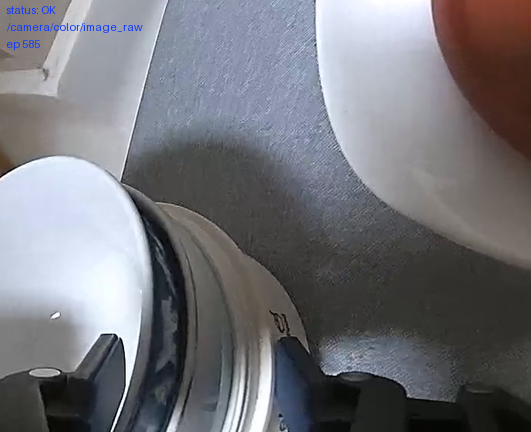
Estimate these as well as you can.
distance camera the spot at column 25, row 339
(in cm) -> 17.9 centimeters
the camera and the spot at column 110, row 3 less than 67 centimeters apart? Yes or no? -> yes
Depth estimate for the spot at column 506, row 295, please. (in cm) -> 17.1 centimeters
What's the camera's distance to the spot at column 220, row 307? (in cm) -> 14.2 centimeters
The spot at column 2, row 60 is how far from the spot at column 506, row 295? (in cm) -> 27.7 centimeters
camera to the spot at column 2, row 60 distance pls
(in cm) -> 29.0 centimeters
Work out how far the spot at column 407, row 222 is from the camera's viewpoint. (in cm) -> 19.9 centimeters
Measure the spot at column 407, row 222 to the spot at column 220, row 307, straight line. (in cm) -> 8.6 centimeters
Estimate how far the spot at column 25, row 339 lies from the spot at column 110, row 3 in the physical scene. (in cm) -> 19.7 centimeters
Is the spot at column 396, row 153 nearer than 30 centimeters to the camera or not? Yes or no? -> yes
